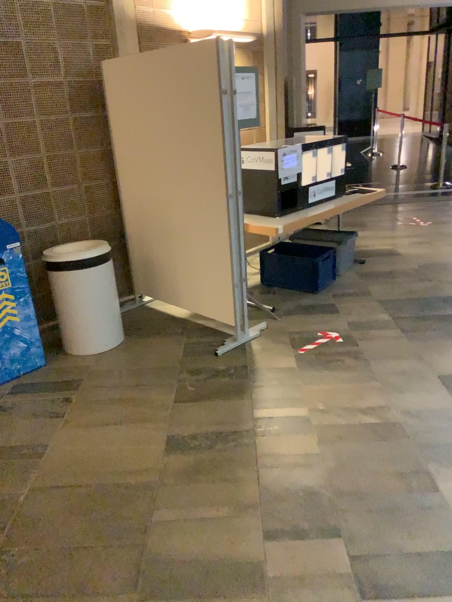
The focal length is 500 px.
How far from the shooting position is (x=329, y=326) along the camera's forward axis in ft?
12.0

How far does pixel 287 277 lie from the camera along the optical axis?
4.47 m

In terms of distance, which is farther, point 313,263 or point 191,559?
point 313,263

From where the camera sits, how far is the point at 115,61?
3555mm

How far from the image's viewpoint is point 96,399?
2.96m

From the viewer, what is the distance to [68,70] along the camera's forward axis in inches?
143

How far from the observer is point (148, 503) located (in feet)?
7.02

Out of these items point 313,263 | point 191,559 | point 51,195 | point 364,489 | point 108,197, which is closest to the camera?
point 191,559

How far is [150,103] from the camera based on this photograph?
340 cm

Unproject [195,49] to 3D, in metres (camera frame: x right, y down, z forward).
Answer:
(-0.18, -1.45, 2.95)

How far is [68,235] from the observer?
12.8 ft

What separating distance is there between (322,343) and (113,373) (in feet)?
4.66

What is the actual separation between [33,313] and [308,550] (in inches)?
92.7

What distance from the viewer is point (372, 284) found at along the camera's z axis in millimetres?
4395

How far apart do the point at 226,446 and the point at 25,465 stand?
982mm

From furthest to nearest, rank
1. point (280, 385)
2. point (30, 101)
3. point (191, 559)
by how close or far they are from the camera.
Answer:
1. point (30, 101)
2. point (280, 385)
3. point (191, 559)

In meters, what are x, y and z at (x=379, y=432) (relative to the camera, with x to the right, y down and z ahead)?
(0.76, 0.69, 2.47)

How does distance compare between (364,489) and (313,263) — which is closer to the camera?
(364,489)

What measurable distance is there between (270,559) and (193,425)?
3.03 ft

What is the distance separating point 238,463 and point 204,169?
6.00ft

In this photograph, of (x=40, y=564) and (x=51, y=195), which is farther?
(x=51, y=195)

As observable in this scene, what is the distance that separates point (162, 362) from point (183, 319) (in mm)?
664

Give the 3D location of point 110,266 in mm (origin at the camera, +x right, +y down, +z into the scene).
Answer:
(-810, -203, 3533)
